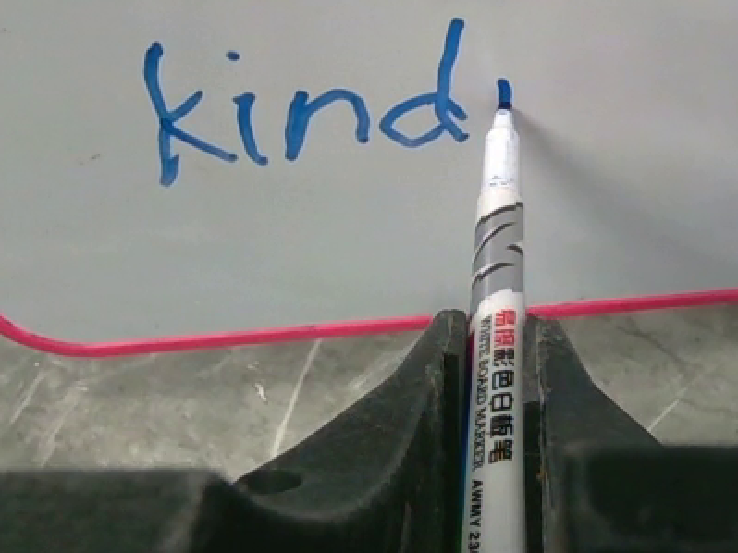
the marker @ (496, 243) depth value (millimetres)	153
sensor-to-pixel (8, 509) distance (millimetres)	38
real distance the marker @ (496, 243) to pixel (576, 159) (millimetres)	57
pixel (576, 159) camera distance (millimetres)	197
pixel (307, 352)/pixel (372, 137) closer to camera	pixel (372, 137)
pixel (307, 352) distance from pixel (489, 374) (millimetres)	162
